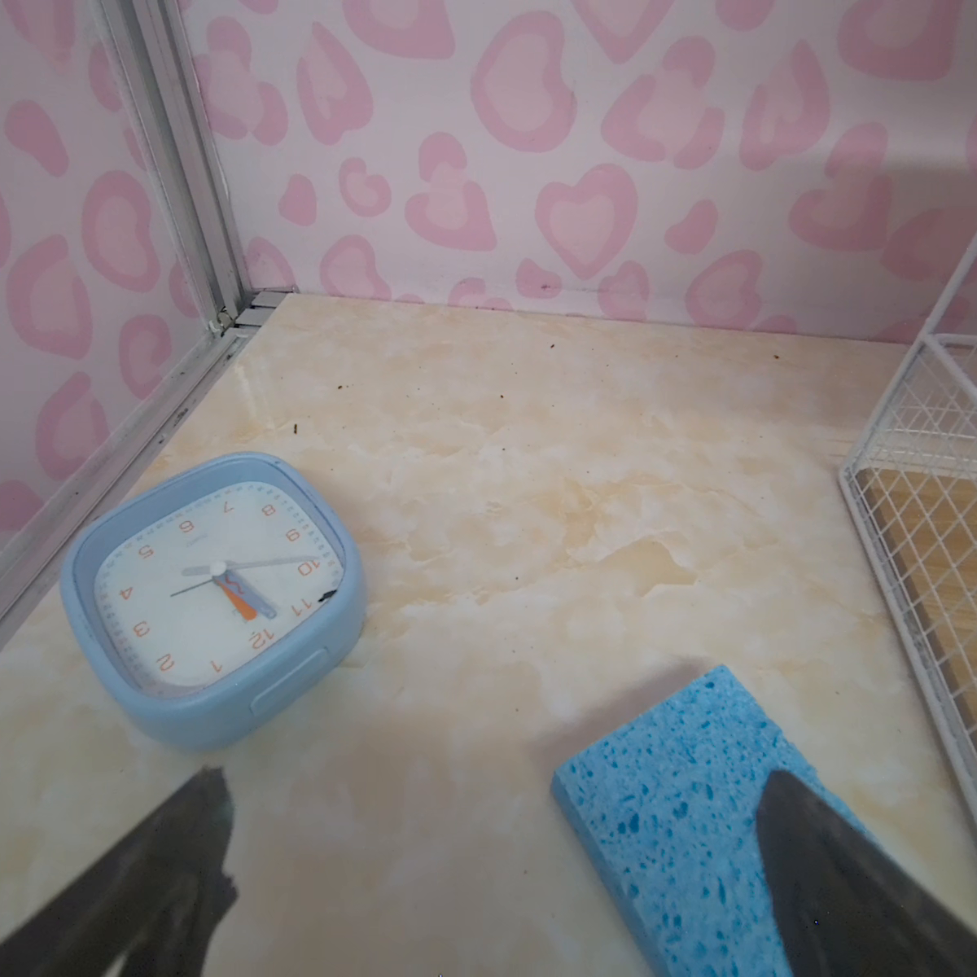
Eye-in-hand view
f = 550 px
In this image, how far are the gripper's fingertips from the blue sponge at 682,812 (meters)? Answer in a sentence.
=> The separation between the fingertips and the blue sponge at 682,812 measures 0.10 m.
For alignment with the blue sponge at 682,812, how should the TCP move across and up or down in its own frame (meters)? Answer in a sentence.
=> To center the blue sponge at 682,812 on the tool axis, the gripper moves 0.06 m right and 0.07 m down.
